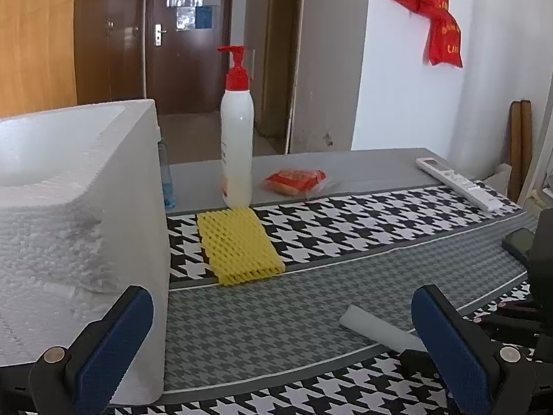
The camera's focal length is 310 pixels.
<question>What gripper opening do I need for the yellow ridged sponge in cm?</question>
<answer>6.7 cm</answer>
<question>What's the as-the-crow-flies distance from the yellow ridged sponge at (240,251) to the white styrofoam box at (17,240) in cm?</question>
<answer>22.4 cm</answer>
<question>Compare the depth of the white styrofoam box and the white remote; which is closer to the camera?</question>
<answer>The white styrofoam box</answer>
